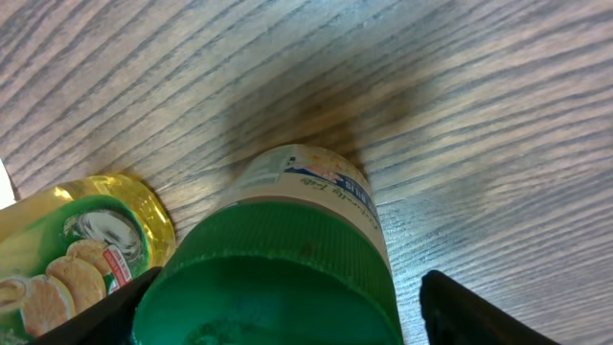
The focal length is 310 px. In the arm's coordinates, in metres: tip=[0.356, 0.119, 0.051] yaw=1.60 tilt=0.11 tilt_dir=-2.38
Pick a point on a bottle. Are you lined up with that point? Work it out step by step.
Bottle: pixel (88, 233)
Going straight down, the gripper lands at: (313, 202)
Offset right in the picture ≈ -0.085 m
Offset up in the picture ≈ 0.001 m
Picture right, in the arm's axes = (cos(yaw), sin(yaw)) = (cos(1.60), sin(1.60)) = (-0.029, 1.000)
Picture up, in the arm's axes = (-sin(yaw), cos(yaw)) = (-1.000, -0.029)
Move = offset right · picture right + offset up · picture up = -0.085 · (-0.029, 1.000) + 0.001 · (-1.000, -0.029) = (0.001, -0.085) m
Goal = tip + move = (0.356, 0.119) + (0.001, -0.085) = (0.357, 0.034) m
Length of the move = √(0.001² + (-0.085)²) = 0.085 m
Lined up (within 0.02 m)? 0.085 ≥ 0.02, so no
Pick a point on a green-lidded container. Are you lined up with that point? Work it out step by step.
Green-lidded container: pixel (275, 277)
Going straight down, the gripper lands at: (313, 202)
Offset right in the picture ≈ -0.004 m
Offset up in the picture ≈ 0.023 m (measured in the arm's xy plane; from this camera angle, the point appears below the landing spot)
Picture right, in the arm's axes = (cos(yaw), sin(yaw)) = (cos(1.60), sin(1.60)) = (-0.029, 1.000)
Picture up, in the arm's axes = (-sin(yaw), cos(yaw)) = (-1.000, -0.029)
Move = offset right · picture right + offset up · picture up = -0.004 · (-0.029, 1.000) + 0.023 · (-1.000, -0.029) = (-0.023, -0.005) m
Goal = tip + move = (0.356, 0.119) + (-0.023, -0.005) = (0.333, 0.114) m
Length of the move = √((-0.023)² + (-0.005)²) = 0.024 m
Lined up (within 0.02 m)? 0.024 ≥ 0.02, so no
